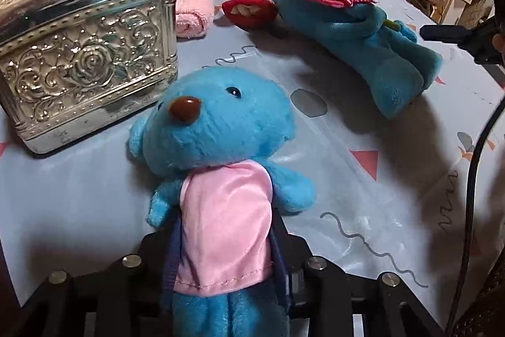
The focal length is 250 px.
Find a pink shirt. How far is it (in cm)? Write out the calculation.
Location: (216, 173)
Edges: (182, 227), (269, 228)
Span in the image = sqrt((269 - 182)^2 + (228 - 227)^2) = 87 px
True span: about 3.4 cm
Distance = focal length * true span / span in the image = 250 * 3.4 / 87 = 9.8 cm
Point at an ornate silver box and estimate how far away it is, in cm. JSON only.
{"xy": [78, 46], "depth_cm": 10.6}
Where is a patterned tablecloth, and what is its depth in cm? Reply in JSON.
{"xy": [368, 190], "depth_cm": 14.0}
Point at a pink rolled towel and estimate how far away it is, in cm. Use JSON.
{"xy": [193, 5], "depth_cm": 21.0}
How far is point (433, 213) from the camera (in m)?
0.13
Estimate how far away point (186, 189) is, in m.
0.10
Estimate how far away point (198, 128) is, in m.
0.10
